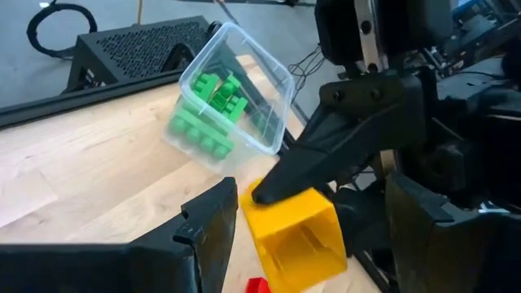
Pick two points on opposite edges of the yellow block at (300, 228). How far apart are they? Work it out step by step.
Real size ≈ 3.1 cm
Endpoints: (254, 244), (336, 216)
Size in pixels = √((336 - 254)² + (244 - 216)²) = 87 px
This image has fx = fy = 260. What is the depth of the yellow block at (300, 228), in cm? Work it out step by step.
Distance from the camera = focal length × real size / size in pixels = 260 × 3.1 / 87 = 9.3 cm
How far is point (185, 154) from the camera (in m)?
0.492
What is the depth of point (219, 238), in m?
0.083
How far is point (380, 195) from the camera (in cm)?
15.2
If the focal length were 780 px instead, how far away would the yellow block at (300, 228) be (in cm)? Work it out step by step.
Distance from the camera = focal length × real size / size in pixels = 780 × 3.1 / 87 = 27.8 cm
